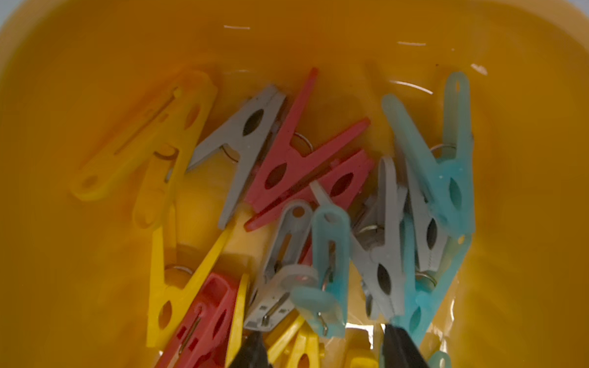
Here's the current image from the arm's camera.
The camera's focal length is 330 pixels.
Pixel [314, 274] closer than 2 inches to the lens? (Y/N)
N
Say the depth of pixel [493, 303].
5.3 inches
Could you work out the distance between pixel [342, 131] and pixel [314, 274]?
2.1 inches
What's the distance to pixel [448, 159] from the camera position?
4.8 inches
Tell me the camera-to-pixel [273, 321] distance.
5.3 inches
